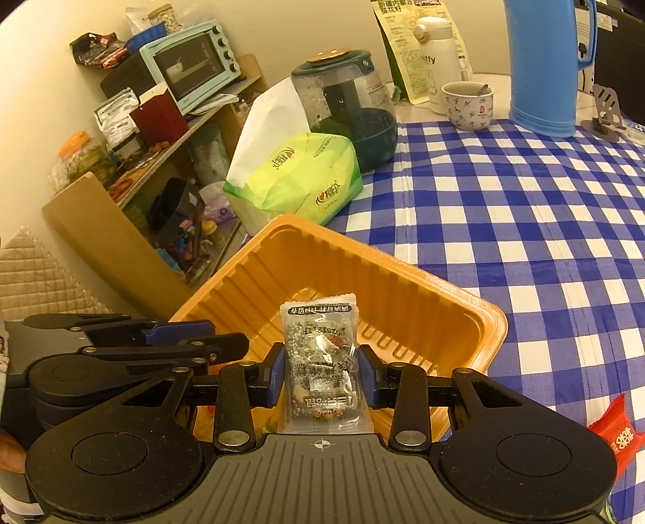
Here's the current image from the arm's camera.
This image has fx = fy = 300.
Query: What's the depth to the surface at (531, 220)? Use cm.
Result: 26
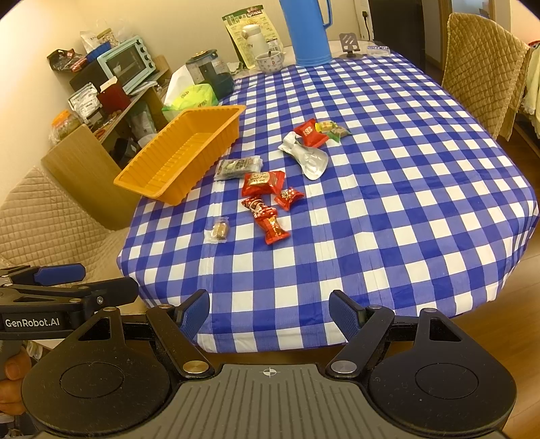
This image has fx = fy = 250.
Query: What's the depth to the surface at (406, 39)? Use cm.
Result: 83
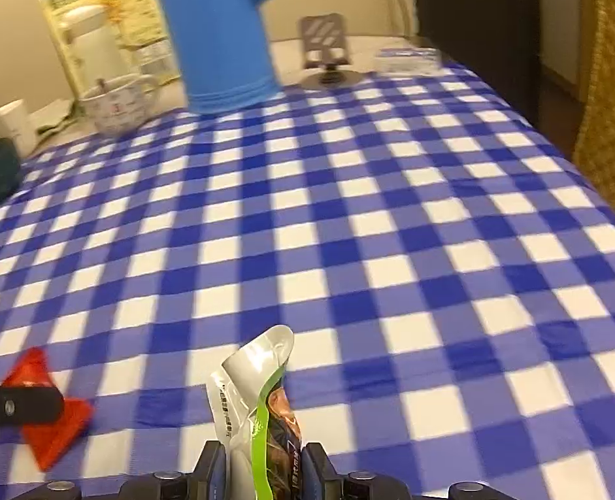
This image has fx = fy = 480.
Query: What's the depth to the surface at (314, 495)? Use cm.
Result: 10
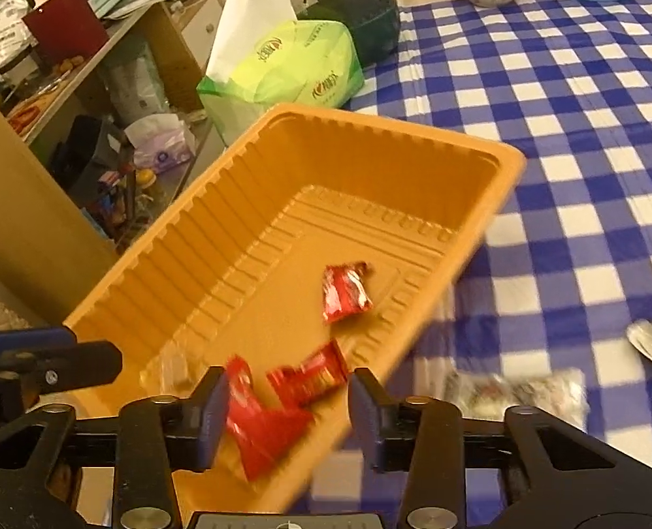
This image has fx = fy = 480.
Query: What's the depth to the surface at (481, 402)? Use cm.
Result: 24
